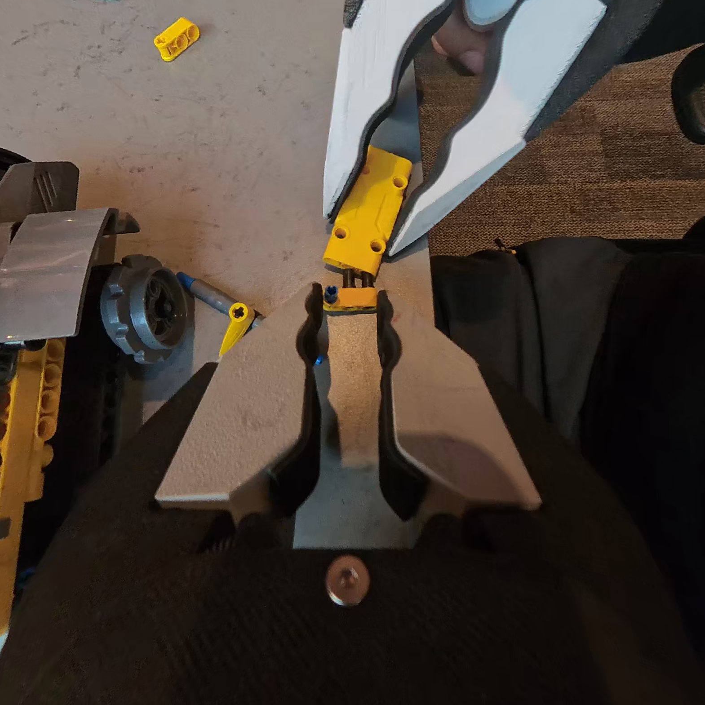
Between pixel (475, 171) and the desk seen at (210, 120), the one lying at greater depth is the desk seen at (210, 120).
Between pixel (334, 370) and pixel (168, 410), the one lying at greater depth is pixel (334, 370).
Between pixel (221, 231) and pixel (574, 355), the one lying at greater depth is pixel (574, 355).
Between pixel (12, 316) and pixel (569, 296), the one lying at greater depth is pixel (569, 296).
Measured in 3D, the distance from the desk seen at (210, 120) to pixel (168, 410) is 158 millimetres.
Measured in 3D, the distance from pixel (574, 355) to pixel (334, 370) is 178 millimetres.
